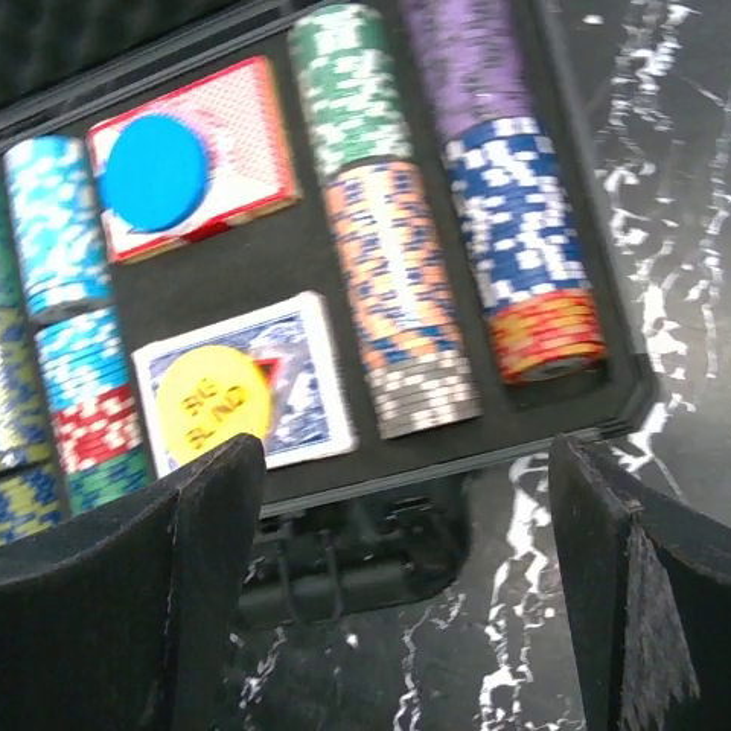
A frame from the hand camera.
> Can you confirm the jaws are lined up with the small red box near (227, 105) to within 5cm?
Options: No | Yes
No
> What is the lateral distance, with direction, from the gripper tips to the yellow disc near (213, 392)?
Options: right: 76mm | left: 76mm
left: 76mm
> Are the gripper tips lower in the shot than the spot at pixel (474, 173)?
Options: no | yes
yes
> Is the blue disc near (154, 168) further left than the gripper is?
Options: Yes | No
Yes
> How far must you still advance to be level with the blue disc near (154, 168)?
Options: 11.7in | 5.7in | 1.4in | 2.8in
5.7in
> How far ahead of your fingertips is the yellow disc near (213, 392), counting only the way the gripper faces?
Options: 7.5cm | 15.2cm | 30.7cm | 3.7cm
7.5cm
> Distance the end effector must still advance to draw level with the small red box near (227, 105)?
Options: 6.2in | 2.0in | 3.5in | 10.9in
6.2in
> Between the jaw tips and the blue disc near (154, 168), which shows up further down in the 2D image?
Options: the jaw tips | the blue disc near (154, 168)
the jaw tips
